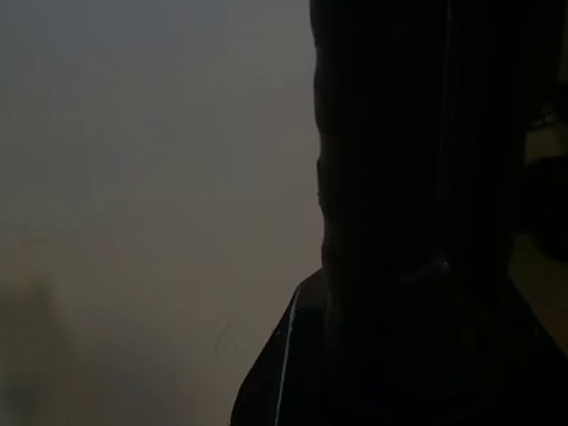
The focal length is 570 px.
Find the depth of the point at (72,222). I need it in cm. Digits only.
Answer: 43.7
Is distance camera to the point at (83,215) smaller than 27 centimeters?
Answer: no
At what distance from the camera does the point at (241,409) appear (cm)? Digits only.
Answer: 6.9
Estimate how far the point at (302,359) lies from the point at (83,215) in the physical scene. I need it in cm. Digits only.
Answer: 38.8
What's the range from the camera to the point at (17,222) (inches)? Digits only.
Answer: 17.6
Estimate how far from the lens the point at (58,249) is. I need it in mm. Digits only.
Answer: 450
